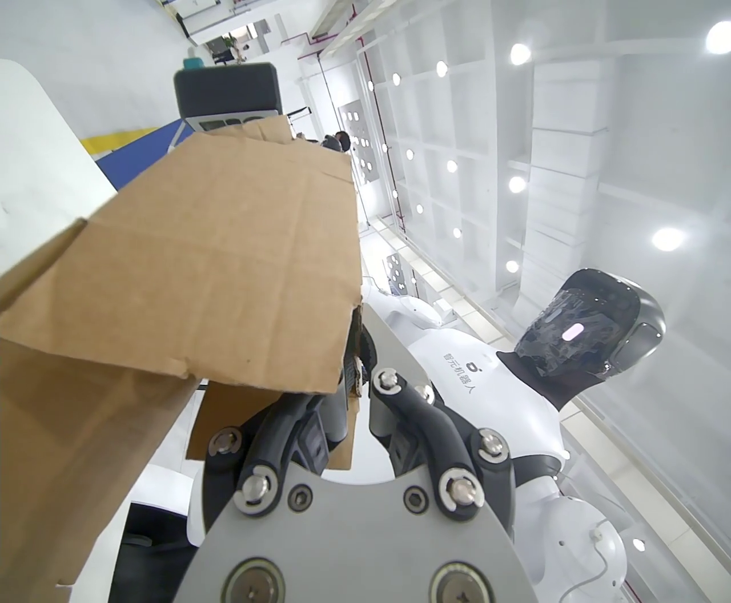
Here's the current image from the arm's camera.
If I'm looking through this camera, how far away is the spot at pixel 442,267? roughly 7.14 m
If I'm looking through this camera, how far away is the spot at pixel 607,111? roughly 2.78 m
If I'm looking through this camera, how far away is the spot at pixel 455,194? roughly 5.61 m
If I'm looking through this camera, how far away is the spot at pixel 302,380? roughly 0.07 m
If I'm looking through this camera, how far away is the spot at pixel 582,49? roughly 2.59 m
